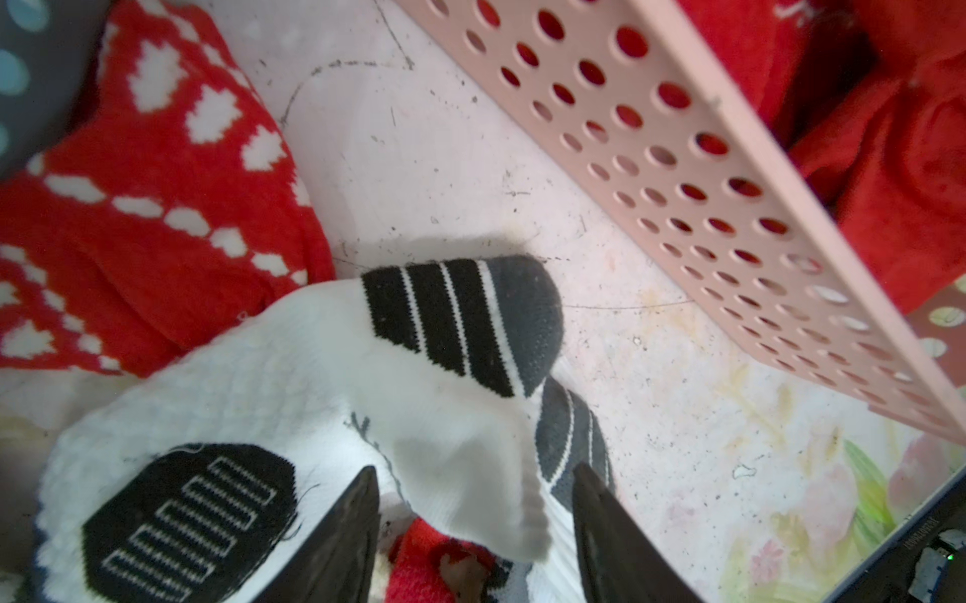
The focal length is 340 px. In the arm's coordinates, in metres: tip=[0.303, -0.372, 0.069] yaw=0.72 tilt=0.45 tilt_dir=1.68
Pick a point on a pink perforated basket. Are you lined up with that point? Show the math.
Pink perforated basket: at (605, 74)
Going straight down, the gripper lands at: (443, 405)
Gap right in the image ≈ 0.029 m
Gap up in the image ≈ 0.101 m
Image right, in the arm's axes = (cos(yaw), sin(yaw)) = (cos(0.72), sin(0.72)) = (0.752, 0.659)
Image up, in the arm's axes = (-sin(yaw), cos(yaw)) = (-0.659, 0.752)
Move = gap right · image right + gap up · image up = 0.029 · (0.752, 0.659) + 0.101 · (-0.659, 0.752) = (-0.045, 0.095) m
Goal = tip + move = (0.303, -0.372) + (-0.045, 0.095) = (0.258, -0.277) m
Length of the move = √((-0.045)² + 0.095²) = 0.105 m
Lined up (within 0.02 m)? 0.105 ≥ 0.02, so no
